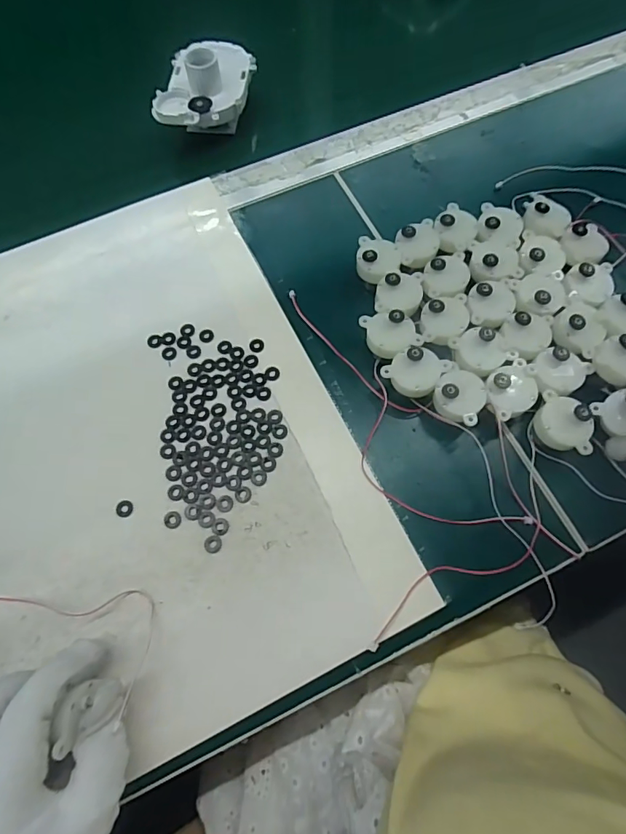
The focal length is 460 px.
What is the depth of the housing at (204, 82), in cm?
40.5
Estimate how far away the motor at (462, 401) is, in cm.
30.5
